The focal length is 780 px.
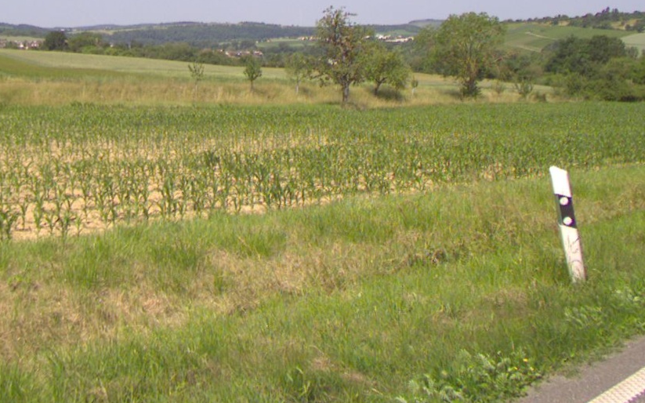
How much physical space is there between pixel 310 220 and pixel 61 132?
13978mm

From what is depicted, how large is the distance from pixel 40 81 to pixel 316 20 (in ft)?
61.5

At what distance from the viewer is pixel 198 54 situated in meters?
57.8

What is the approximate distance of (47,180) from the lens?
447 inches

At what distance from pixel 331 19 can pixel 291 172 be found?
37.3 meters

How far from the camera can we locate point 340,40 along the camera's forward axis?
2028 inches

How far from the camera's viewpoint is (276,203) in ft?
40.3

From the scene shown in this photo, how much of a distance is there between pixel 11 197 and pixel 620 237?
306 inches

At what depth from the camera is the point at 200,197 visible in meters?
10.8

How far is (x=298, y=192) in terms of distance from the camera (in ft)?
41.0

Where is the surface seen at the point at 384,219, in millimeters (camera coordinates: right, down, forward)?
(743, 196, 10394)

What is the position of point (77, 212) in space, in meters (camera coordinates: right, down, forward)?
(-2.94, 0.17, 9.19)

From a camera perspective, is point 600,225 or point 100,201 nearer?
point 600,225

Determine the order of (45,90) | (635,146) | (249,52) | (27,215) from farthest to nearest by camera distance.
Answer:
(249,52), (45,90), (635,146), (27,215)

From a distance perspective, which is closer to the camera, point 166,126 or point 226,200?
point 226,200

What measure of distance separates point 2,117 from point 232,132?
8.12 meters

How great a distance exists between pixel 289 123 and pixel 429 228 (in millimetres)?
20434

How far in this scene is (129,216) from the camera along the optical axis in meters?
8.75

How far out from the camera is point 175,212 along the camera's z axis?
411 inches

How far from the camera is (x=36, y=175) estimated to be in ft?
45.0

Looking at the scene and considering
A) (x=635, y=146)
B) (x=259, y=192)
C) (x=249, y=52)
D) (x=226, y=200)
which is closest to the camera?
(x=226, y=200)

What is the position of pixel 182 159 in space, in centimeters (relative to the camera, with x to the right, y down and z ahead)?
(-280, -77, 1552)

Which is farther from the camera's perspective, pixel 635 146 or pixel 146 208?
pixel 635 146
